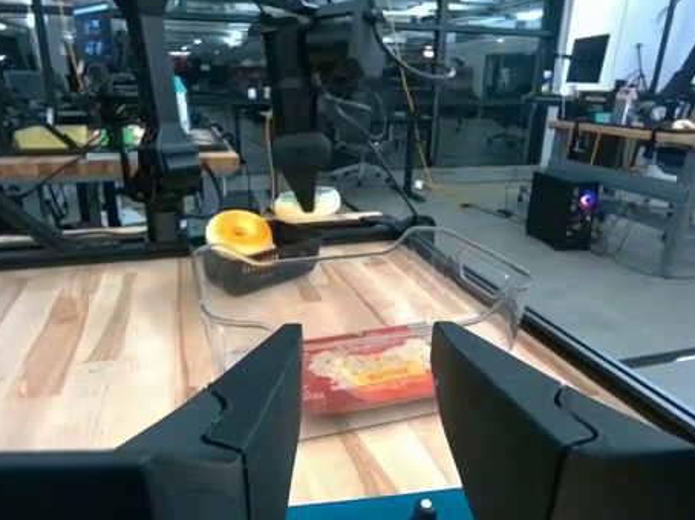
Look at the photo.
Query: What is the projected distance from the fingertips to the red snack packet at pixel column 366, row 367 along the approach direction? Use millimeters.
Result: 260 millimeters
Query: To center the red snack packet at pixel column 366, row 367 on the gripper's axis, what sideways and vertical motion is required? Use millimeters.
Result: right 17 millimeters; down 167 millimeters
